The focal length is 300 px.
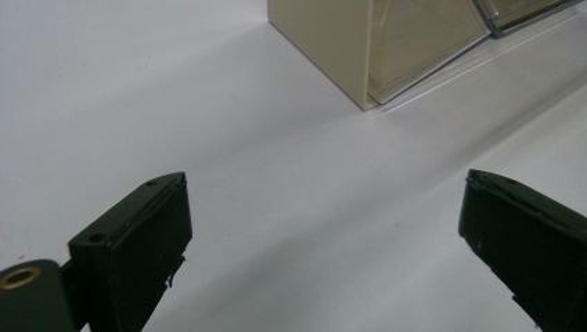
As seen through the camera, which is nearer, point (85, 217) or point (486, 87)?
point (85, 217)

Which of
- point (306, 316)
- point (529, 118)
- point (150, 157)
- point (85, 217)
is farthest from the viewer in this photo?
point (529, 118)

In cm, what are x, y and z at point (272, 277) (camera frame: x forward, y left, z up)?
(13.6, 1.0, -5.0)

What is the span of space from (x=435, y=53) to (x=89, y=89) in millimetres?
251

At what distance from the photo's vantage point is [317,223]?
15.1cm

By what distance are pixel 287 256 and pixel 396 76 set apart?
0.145 metres

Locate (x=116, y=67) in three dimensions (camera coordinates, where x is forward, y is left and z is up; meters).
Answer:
(0.216, 0.128, 0.072)

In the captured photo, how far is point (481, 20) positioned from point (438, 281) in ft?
0.364

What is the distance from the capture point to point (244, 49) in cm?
23.1

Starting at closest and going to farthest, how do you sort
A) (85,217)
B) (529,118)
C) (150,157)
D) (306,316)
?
(306,316)
(85,217)
(150,157)
(529,118)

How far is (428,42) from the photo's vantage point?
237 mm

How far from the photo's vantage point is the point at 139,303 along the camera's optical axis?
0.225 feet

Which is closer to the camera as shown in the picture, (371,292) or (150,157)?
(371,292)

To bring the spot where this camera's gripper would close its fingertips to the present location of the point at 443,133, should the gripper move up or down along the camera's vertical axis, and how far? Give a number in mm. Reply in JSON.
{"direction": "up", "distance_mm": 28}

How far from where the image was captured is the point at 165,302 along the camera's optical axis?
129mm

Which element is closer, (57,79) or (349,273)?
(349,273)

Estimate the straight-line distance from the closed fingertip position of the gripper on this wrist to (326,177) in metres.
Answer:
0.054

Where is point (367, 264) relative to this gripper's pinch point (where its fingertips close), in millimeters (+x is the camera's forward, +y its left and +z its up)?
(27, -25, -39)

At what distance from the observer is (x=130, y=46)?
229 millimetres

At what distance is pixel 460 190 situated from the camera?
16.5 centimetres

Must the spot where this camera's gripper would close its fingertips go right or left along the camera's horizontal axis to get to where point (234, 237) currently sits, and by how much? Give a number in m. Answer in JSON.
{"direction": "left", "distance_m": 0.038}

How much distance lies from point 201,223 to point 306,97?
107mm

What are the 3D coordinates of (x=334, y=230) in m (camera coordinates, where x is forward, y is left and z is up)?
(0.149, -0.020, -0.032)

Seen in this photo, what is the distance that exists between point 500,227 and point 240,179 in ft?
0.408

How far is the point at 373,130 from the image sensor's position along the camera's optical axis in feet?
0.614

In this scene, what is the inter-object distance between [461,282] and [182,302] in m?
0.125

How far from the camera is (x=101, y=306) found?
2.43 inches
